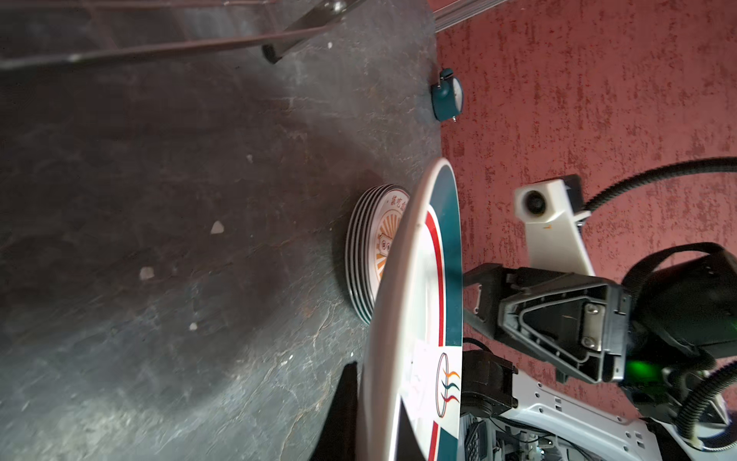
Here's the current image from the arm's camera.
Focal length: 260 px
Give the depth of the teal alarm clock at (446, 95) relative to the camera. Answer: 0.594 metres.
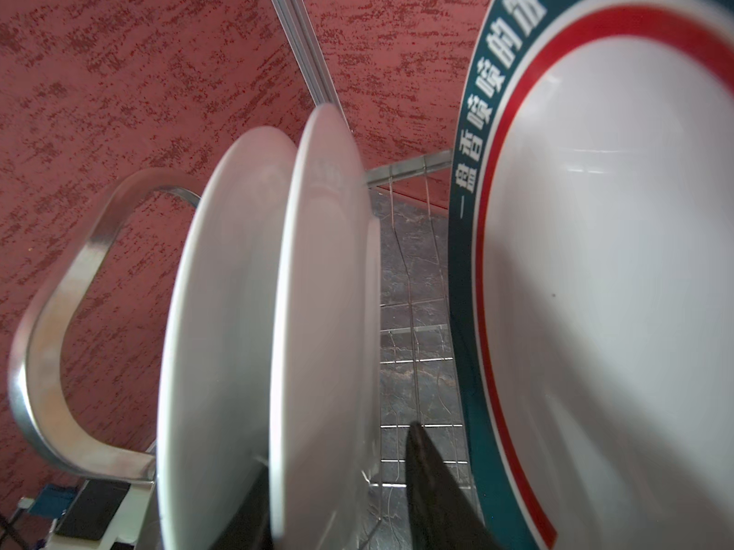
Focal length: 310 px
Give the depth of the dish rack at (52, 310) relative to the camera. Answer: 0.124 metres.
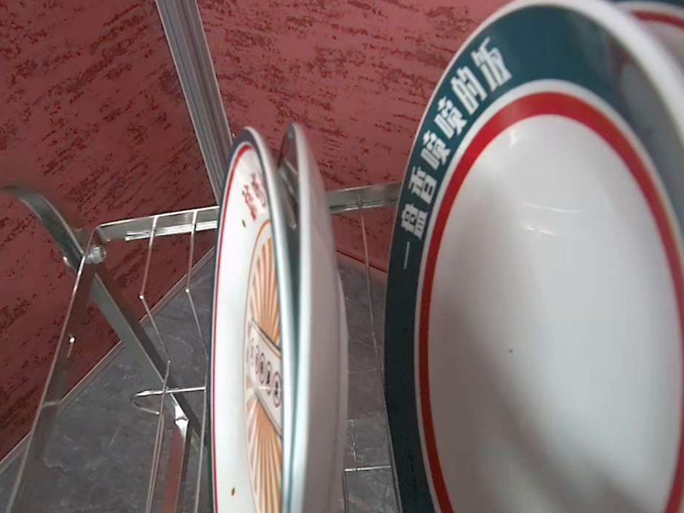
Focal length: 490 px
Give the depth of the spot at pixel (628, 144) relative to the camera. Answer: 0.120 metres.
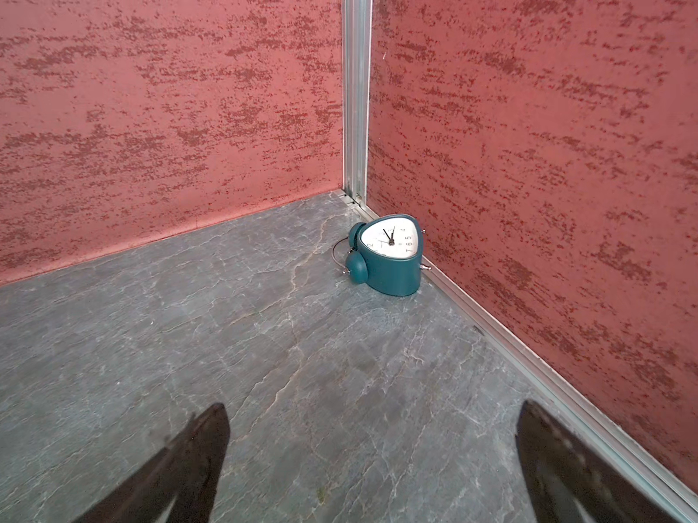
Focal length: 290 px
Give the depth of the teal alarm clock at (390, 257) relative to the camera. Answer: 0.311 metres.
